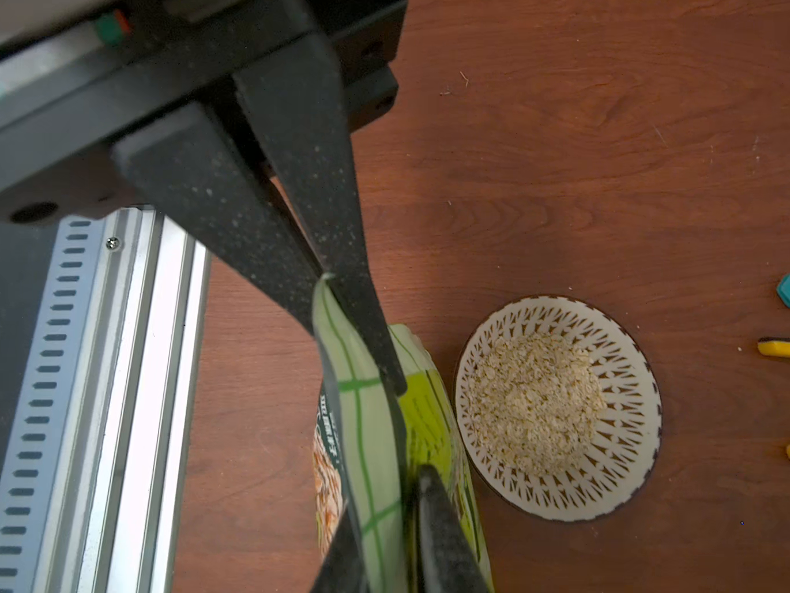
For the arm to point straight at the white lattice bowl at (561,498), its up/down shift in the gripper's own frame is 12.1 centimeters down.
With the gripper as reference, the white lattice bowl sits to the right.
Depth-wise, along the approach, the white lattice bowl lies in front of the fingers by 8.3 centimeters.
